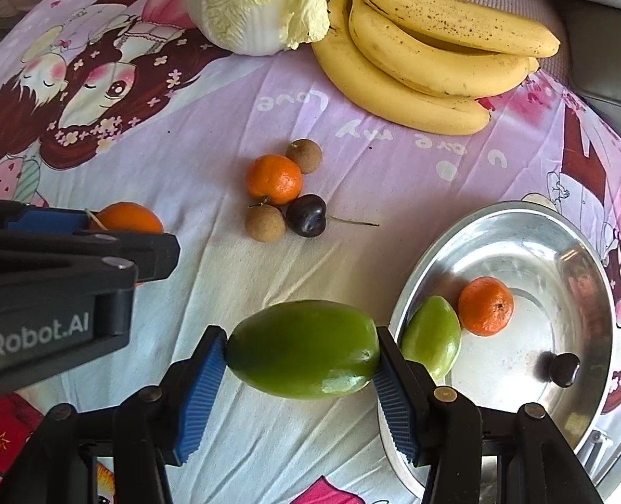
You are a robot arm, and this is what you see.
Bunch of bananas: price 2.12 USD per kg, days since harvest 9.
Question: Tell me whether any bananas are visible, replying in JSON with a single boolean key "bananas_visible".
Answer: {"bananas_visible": true}

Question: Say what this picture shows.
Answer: A black gripper holds a green, oval fruit above a table with a patterned cloth, with other fruit and a metal bowl around it.

Question: How far is the spot at pixel [447, 317] from the metal bowl at pixel [543, 241]? Report lengths in m.
Answer: Looks like 0.121 metres.

Question: How far does the spot at pixel [447, 317] lie from the point of view of this shot? Report lengths in m.
Answer: It's 0.180 metres away.

Question: Which is the closer of the two, the spot at pixel [201, 363] or the spot at pixel [296, 137]?
Answer: The spot at pixel [201, 363], it seems.

Question: Please compare the spot at pixel [320, 496] and the metal bowl at pixel [543, 241] and say which is nearer to the camera.
Answer: The closer one is the spot at pixel [320, 496].

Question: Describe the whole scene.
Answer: A table is covered with a pink and purple cloth printed with cartoon figures, and a bunch of bananas and a pale leafy cabbage sit at the far side. Small round fruits, including an orange one and a dark one with a stem, are grouped near the middle, while a shiny metal bowl on the right holds a few more items. In the foreground, a black gripper grasps a smooth green object, and part of another gripper on the left holds something orange.

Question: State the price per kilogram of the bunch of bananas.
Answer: The bunch of bananas costs 2.12 USD per kg.

